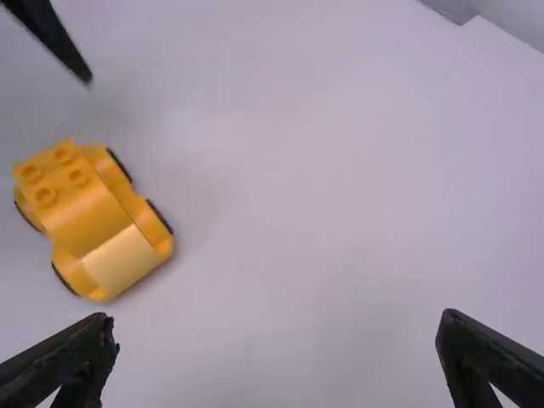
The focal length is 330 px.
How far must I push the gripper forward so the fingertips line up with the yellow car in centimetres? Use a full sentence.
Answer: Looking down the gripper's axis, the fingertips are behind the yellow car by 7.6 cm.
Determine the left-right offset of the yellow car from the fingertips. Answer in centimetres. Use a full sentence.
Answer: The lateral move that lines the hand up with the yellow car is 8.5 cm to the left.
